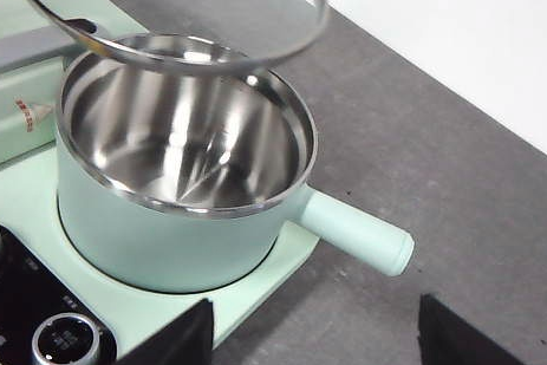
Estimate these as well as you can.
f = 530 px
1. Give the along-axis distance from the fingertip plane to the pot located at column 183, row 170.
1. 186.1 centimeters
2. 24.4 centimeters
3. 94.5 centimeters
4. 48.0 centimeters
2
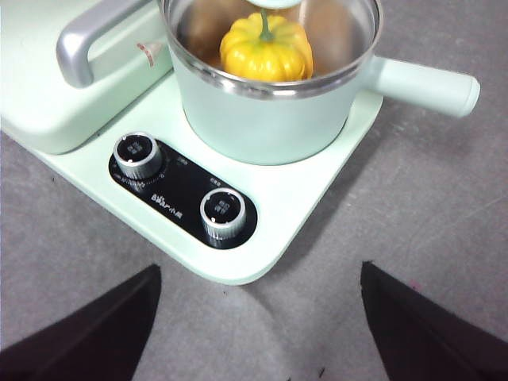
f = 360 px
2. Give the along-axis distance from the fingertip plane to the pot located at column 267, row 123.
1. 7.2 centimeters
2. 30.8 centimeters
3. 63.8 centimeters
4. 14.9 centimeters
4
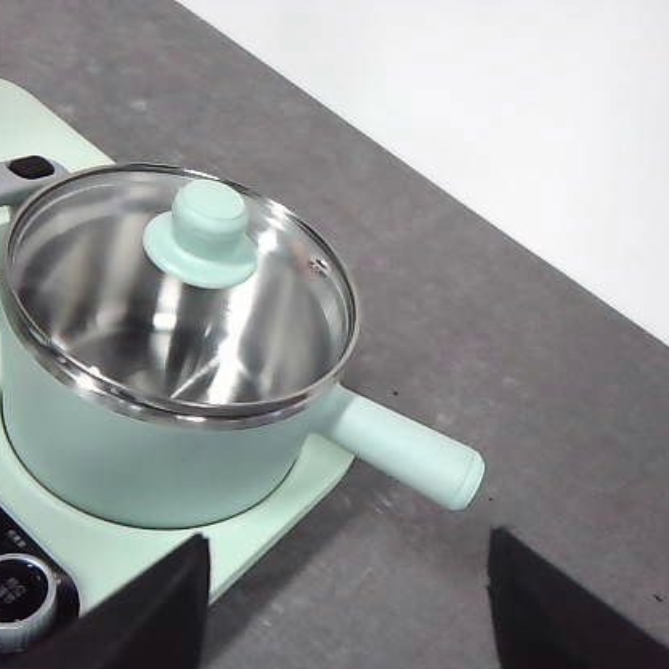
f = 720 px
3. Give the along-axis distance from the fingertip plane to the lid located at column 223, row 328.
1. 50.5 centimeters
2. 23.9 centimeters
2
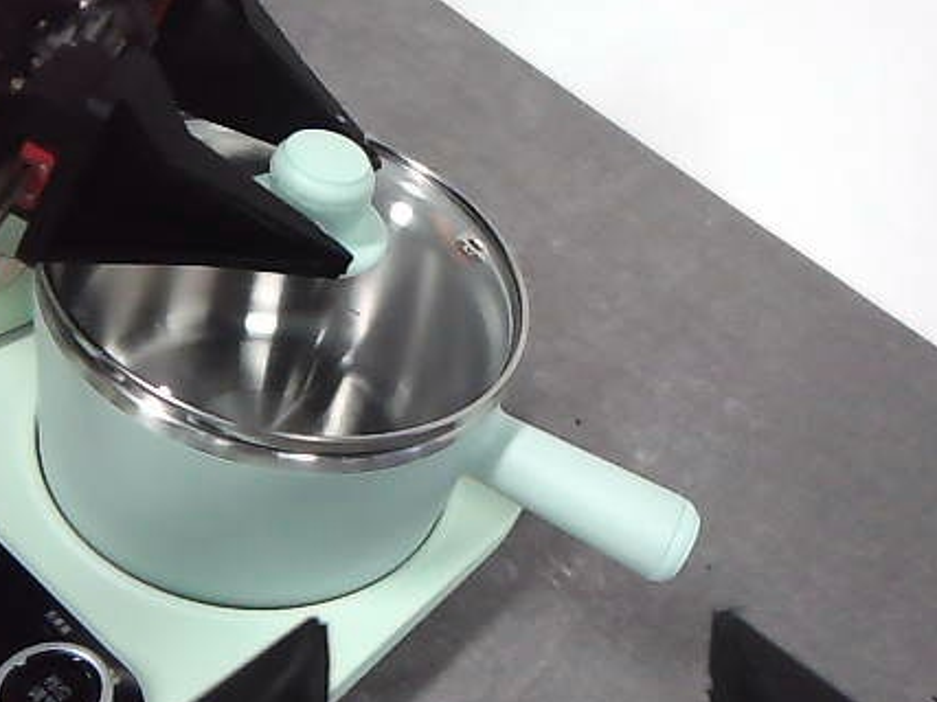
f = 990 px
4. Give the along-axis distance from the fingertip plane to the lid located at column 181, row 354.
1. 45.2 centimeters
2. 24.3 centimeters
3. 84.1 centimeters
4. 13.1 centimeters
2
